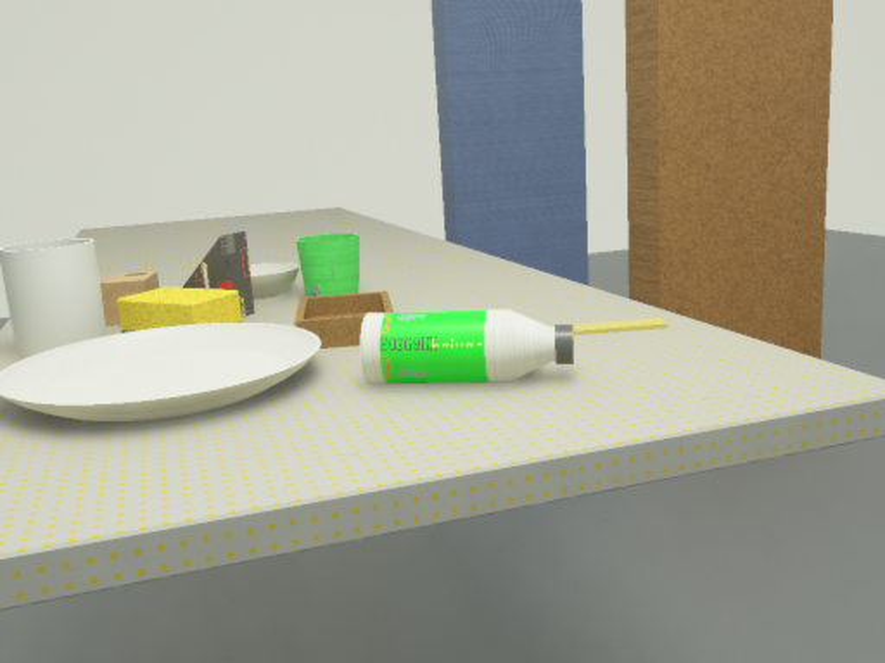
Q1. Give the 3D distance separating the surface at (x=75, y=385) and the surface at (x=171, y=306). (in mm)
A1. Roughly 178 millimetres.

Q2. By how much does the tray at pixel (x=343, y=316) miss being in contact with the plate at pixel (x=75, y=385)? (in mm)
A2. Roughly 7 millimetres.

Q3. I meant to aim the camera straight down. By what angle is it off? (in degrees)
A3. Roughly 77°.

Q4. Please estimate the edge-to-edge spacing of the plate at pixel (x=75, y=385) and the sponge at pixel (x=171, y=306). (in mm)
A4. Roughly 31 millimetres.

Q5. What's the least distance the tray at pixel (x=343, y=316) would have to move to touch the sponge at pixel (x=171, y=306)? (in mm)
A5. Roughly 63 millimetres.

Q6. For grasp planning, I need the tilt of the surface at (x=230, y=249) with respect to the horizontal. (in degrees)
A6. Roughly 89°.

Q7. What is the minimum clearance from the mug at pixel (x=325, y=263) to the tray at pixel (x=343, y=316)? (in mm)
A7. Roughly 115 millimetres.

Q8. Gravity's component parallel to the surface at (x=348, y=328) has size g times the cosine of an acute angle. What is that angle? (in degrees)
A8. Roughly 0°.

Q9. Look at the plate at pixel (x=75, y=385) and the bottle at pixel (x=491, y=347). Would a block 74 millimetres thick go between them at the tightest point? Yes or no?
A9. No.

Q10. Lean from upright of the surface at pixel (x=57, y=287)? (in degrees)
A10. Roughly 0°.

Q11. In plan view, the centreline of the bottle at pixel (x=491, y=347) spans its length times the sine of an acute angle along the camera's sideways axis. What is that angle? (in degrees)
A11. Roughly 80°.

